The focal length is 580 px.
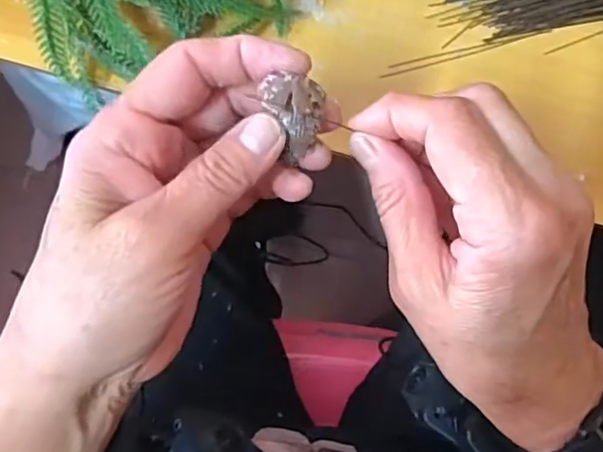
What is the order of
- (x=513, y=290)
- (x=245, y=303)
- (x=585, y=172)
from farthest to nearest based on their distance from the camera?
1. (x=245, y=303)
2. (x=585, y=172)
3. (x=513, y=290)

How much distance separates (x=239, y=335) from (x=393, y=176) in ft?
0.96

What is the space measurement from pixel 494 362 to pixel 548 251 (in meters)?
0.04

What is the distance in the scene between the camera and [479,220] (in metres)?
0.17

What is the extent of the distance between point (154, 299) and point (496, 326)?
10.9 cm

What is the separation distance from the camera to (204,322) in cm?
45.0

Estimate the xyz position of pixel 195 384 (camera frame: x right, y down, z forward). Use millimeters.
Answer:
(-72, 112, 432)

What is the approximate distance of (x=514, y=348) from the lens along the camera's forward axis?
182mm

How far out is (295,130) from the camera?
8.26 inches

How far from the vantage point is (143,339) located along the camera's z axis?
200 millimetres

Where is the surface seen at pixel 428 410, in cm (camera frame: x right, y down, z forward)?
(5.5, 8.0, 24.7)

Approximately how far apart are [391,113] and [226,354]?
0.31 meters

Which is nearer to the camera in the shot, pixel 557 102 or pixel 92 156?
pixel 92 156

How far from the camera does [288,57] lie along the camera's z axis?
208 mm

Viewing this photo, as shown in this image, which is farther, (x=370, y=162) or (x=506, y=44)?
(x=506, y=44)

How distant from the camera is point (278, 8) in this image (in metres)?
0.34

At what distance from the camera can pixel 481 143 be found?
0.17m

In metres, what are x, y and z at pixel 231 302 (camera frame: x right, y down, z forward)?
(-0.051, 0.059, 0.469)

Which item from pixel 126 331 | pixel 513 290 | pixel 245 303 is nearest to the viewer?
pixel 513 290

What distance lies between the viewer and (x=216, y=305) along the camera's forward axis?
46.0 cm

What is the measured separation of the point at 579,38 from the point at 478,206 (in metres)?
0.22

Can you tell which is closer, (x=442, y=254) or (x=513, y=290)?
(x=513, y=290)

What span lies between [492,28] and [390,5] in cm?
6.1
